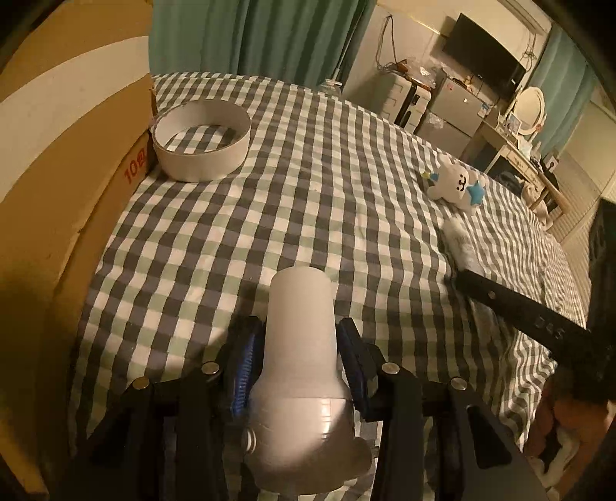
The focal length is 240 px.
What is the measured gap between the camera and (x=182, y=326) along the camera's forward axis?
0.343 feet

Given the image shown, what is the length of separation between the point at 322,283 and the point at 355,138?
0.630 feet

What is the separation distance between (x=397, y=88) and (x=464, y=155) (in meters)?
0.805

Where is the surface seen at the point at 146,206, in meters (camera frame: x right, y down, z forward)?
(-0.104, -0.040, 0.135)

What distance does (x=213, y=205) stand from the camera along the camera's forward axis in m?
0.147

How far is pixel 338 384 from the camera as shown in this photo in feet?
0.256

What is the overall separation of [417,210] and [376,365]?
0.166m

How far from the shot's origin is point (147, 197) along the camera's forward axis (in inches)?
5.50

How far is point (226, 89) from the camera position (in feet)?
0.693

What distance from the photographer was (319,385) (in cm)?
7.5

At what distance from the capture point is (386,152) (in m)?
0.229

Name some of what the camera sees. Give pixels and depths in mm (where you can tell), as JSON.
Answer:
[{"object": "checked cloth", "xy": [327, 200], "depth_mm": 170}, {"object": "tube", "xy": [458, 243], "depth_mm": 170}, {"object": "open cardboard box", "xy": [58, 154]}, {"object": "white cardboard ring", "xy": [200, 143]}, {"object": "white plastic bottle", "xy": [300, 293], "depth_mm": 104}]

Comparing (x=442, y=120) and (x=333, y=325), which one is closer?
(x=333, y=325)

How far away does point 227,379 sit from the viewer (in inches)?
2.89

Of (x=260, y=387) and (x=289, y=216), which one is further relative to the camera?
(x=289, y=216)

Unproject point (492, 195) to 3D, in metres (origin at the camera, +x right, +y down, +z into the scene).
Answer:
(0.274, -0.097, 0.240)

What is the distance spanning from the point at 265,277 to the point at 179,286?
4.8cm

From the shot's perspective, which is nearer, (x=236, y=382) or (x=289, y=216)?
(x=236, y=382)
